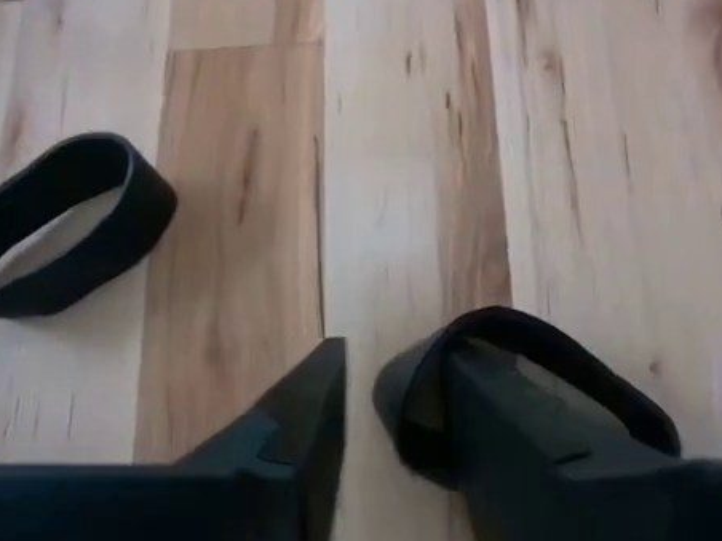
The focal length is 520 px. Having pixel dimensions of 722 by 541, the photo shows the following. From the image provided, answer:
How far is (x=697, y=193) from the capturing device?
0.412ft

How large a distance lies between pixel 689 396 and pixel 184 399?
11.3 cm

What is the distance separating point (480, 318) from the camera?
0.365 ft

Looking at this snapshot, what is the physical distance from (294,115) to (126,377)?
3.03 inches

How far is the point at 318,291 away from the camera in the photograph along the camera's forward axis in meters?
0.12

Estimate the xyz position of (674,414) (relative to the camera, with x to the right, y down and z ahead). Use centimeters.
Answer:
(6.9, 3.2, 11.4)

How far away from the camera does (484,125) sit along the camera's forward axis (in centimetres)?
13.2

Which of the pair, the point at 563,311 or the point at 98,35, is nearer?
the point at 563,311

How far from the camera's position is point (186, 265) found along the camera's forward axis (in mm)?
126

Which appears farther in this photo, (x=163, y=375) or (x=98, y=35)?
(x=98, y=35)

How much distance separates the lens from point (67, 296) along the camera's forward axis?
120 mm

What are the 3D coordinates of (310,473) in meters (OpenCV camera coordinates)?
(-0.006, 0.024, 0.060)

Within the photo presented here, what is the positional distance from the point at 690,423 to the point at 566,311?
35 millimetres

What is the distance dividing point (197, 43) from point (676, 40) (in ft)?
0.42

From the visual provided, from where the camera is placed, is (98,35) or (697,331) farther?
(98,35)

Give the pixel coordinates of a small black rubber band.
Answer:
(524, 382)

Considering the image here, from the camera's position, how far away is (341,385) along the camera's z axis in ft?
0.29

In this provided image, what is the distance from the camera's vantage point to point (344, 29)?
5.52 inches
